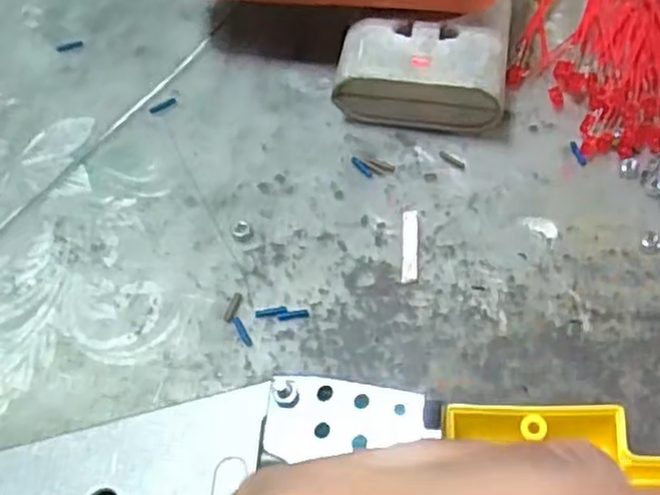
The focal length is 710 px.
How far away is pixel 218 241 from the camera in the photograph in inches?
10.07

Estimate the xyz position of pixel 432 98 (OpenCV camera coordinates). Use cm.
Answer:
(3.7, -5.4, 25.6)

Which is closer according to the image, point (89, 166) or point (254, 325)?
point (254, 325)

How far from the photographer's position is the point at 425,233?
25.2 centimetres

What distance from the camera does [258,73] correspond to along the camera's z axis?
11.57 inches

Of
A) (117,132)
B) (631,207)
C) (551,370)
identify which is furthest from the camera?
(117,132)

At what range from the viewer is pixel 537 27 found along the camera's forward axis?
11.69 inches

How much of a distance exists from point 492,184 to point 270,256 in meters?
0.086

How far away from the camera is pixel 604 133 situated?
0.264 m

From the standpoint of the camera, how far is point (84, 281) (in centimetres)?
25.1

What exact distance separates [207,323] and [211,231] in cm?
3.5

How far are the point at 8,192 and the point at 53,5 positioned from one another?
0.311ft

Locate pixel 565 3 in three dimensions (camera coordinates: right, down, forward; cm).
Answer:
(10.3, -10.7, 30.2)

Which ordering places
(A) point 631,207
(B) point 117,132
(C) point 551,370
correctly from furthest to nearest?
(B) point 117,132 → (A) point 631,207 → (C) point 551,370

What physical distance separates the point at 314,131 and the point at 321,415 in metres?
0.124

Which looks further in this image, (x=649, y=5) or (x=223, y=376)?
(x=649, y=5)

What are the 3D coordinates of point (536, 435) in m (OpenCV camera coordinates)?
(0.056, 0.051, 0.187)

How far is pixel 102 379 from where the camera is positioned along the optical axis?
0.769 feet

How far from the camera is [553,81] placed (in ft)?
0.922

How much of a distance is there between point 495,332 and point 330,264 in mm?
61

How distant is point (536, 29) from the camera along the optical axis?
29.5 cm

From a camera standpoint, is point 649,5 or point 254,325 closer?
point 254,325

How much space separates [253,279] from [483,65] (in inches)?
4.40
